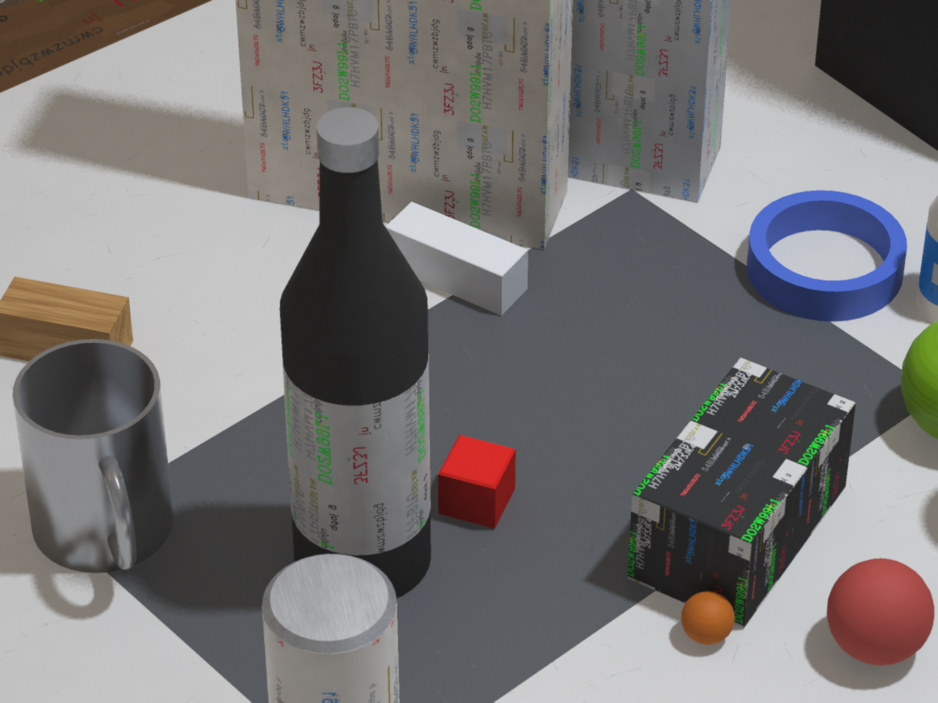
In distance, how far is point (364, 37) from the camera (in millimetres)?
1746

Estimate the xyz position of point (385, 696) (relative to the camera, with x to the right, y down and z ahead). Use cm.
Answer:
(-4.1, 17.2, 145.7)

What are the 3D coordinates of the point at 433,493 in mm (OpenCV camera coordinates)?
(-20, 80, 1661)

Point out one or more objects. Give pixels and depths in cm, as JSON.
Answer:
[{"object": "ball", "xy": [880, 612], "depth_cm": 152.7}]

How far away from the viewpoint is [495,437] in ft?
5.562

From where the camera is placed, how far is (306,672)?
142.7 centimetres

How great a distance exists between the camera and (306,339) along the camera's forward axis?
4.846 ft

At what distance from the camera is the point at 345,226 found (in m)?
1.445

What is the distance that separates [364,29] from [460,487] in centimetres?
29.7

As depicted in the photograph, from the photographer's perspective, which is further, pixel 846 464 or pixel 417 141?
pixel 417 141

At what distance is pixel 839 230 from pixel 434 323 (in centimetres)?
26.6

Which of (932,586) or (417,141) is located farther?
(417,141)

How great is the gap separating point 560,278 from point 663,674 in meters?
0.326

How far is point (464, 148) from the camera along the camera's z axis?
70.14 inches

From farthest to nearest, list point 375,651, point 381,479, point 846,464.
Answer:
point 846,464
point 381,479
point 375,651

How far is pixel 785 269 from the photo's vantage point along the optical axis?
5.802 feet

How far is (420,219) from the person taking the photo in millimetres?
1791

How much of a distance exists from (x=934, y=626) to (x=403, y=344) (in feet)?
1.114
